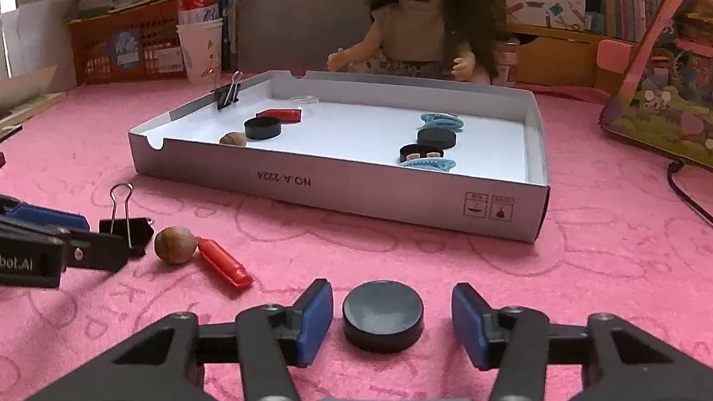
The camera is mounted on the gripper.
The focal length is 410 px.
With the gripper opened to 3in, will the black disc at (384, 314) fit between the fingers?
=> yes
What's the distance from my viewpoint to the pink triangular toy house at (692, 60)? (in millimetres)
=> 308mm
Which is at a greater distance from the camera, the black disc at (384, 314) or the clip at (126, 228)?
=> the clip
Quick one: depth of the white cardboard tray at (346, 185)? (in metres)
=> 0.233m
